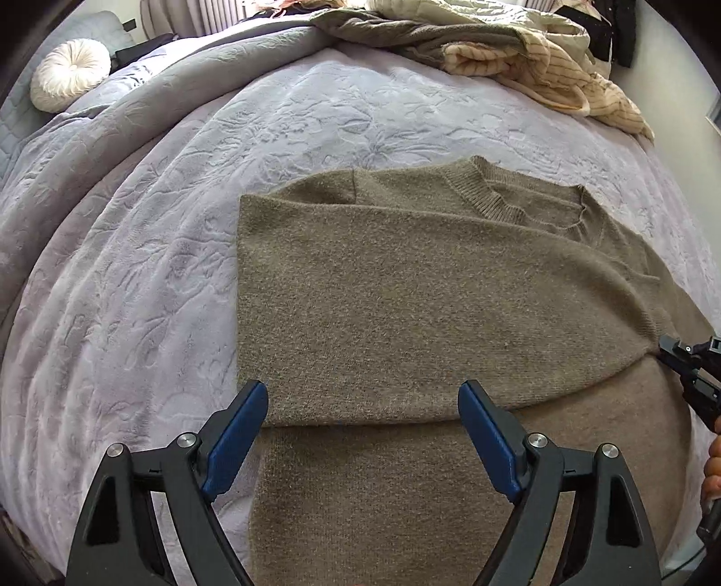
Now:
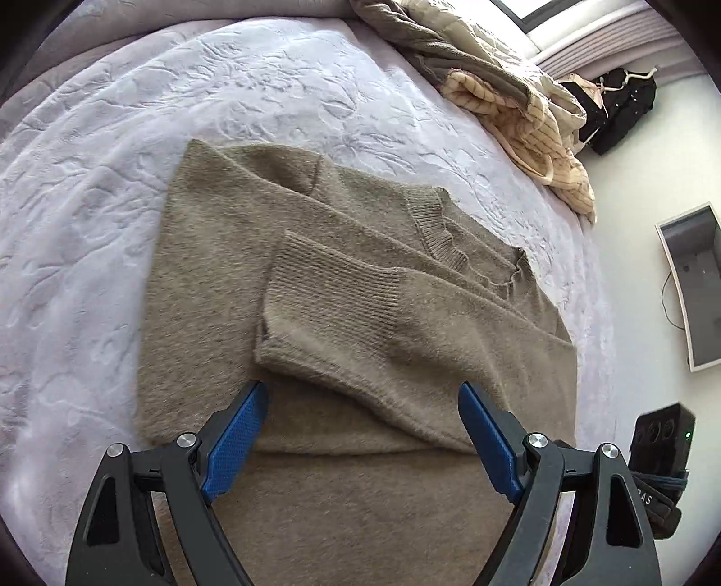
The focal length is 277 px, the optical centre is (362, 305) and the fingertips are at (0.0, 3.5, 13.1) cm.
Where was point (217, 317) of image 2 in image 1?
[298, 318]
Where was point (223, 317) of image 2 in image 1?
[303, 317]
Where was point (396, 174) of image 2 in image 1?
[430, 160]
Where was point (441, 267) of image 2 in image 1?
[499, 225]
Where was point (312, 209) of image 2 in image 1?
[359, 213]
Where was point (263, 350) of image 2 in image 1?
[341, 336]
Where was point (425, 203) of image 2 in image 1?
[463, 175]
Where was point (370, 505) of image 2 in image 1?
[467, 474]
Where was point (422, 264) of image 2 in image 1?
[478, 227]
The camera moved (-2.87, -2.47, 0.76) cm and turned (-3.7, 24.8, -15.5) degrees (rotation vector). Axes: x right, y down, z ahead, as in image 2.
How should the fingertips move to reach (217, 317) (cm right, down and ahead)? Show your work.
Same point in image 1: (298, 318)
Lens distortion: too large to triangulate
Depth by eye: about 11.5 cm
Right of the camera: about -6.6 cm
Down from the camera: about 0.6 cm
Offset = (right, down, depth) - fingertips = (-6.6, 0.6, 11.5) - (0.0, 3.5, 13.1) = (-6.6, -2.9, -1.6) cm
Between the fingers? no
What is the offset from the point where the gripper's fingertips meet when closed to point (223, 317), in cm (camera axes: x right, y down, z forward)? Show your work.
Same point in image 1: (303, 317)
Lens distortion: too large to triangulate
Depth by eye: about 11.7 cm
Right of the camera: about -6.4 cm
Down from the camera: about 0.6 cm
Offset = (right, down, depth) - fingertips = (-6.4, 0.6, 11.7) - (0.0, 3.5, 13.1) = (-6.4, -2.9, -1.4) cm
Between the fingers? no
